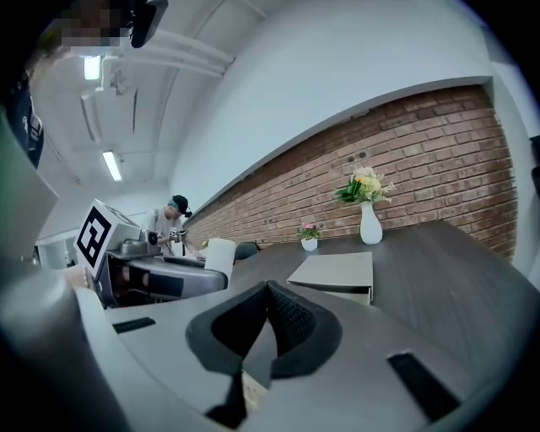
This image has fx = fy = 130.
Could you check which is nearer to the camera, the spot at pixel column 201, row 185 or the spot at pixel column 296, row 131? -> The spot at pixel column 296, row 131 is closest.
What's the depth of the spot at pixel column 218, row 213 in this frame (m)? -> Around 1.67 m.
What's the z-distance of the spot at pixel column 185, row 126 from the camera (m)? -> About 1.75 m from the camera.
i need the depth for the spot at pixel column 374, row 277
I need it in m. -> Depth: 0.29 m.
